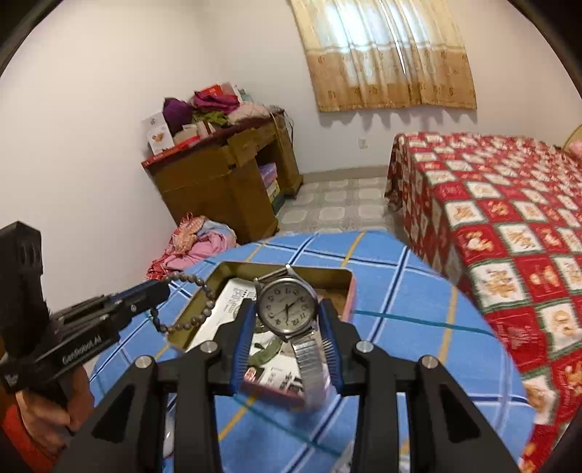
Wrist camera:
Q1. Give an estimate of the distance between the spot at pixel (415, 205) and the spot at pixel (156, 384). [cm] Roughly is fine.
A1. Around 87 centimetres

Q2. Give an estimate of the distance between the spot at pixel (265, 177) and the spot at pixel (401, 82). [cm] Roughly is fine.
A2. Around 143 centimetres

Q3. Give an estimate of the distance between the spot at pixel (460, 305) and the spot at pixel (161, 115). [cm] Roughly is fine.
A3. Around 148 centimetres

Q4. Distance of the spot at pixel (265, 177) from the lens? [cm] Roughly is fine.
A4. Around 153 centimetres

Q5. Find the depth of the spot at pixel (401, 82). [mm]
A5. Around 1272 millimetres

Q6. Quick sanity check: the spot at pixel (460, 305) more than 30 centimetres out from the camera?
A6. No

